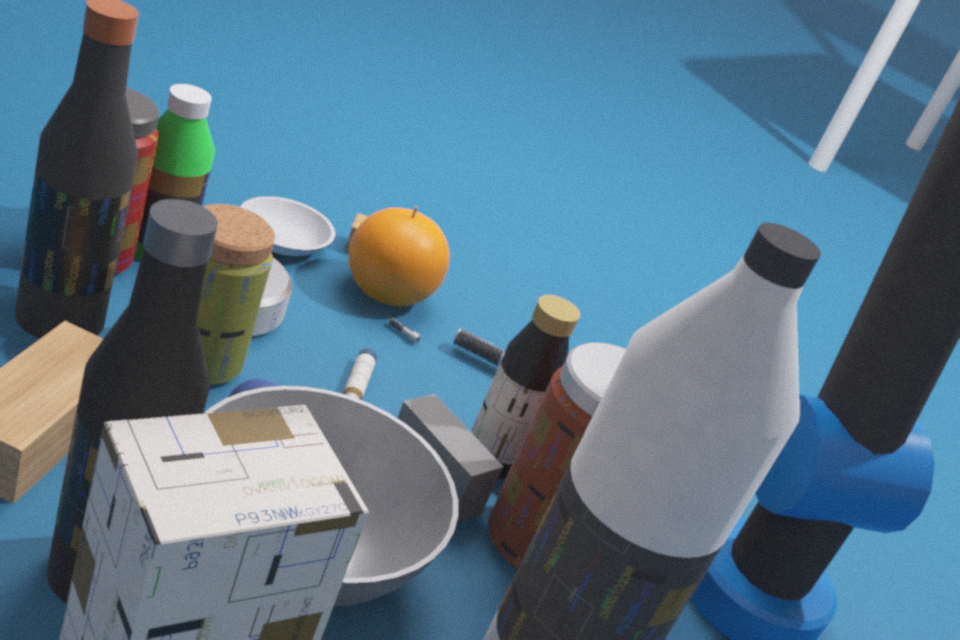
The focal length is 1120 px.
> which one closer to camera, the bottle @ (669, 457) or the marker @ (360, 374)?
The bottle.
> Would the block @ (40, 406) be more than 100 centimeters from the camera in this shot?
No.
> From the camera, how far is pixel (729, 635)? Round it.
74 centimeters.
